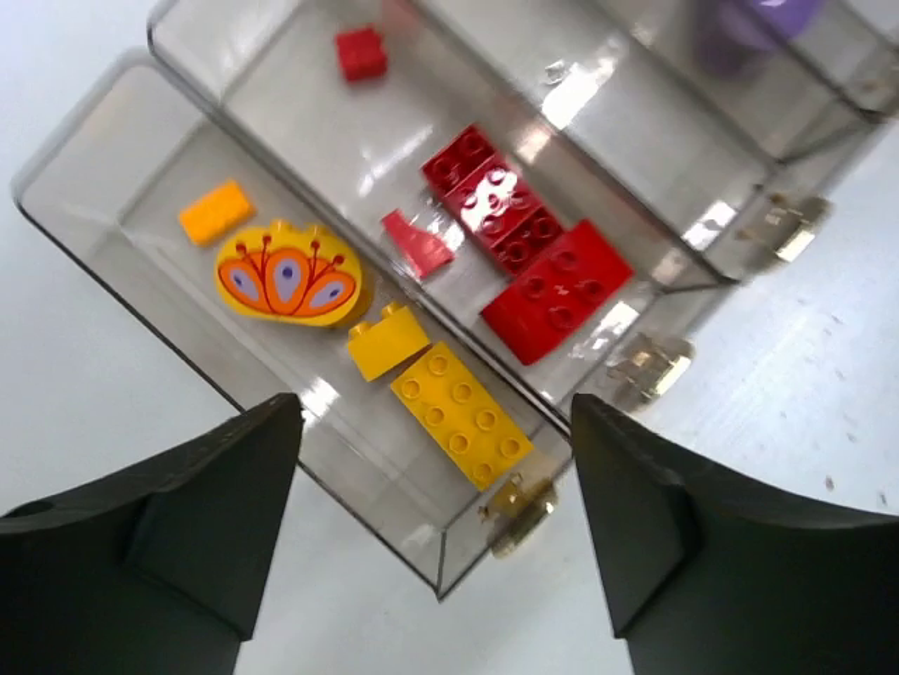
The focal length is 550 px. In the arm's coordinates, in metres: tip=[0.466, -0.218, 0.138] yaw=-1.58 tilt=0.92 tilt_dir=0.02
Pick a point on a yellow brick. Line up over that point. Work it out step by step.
Yellow brick: pixel (438, 390)
Spot straight below the gripper: (450, 387)
Error right in the picture: about -0.005 m
Error up in the picture: about -0.001 m
Picture right, in the arm's axes = (cos(yaw), sin(yaw)) = (cos(-1.58), sin(-1.58)) = (-0.009, -1.000)
Picture up, in the arm's axes = (-sin(yaw), cos(yaw)) = (1.000, -0.009)
Move = error right * picture right + error up * picture up = -0.005 * (-0.009, -1.000) + (-0.001) * (1.000, -0.009) = (-0.001, 0.005) m
New position = tip + move = (0.466, -0.218) + (-0.001, 0.005) = (0.465, -0.213) m
Distance to move = sqrt((-0.001)^2 + 0.005^2) = 0.005 m
Lined up to begin with (within 0.02 m)? 0.005 < 0.02, so yes
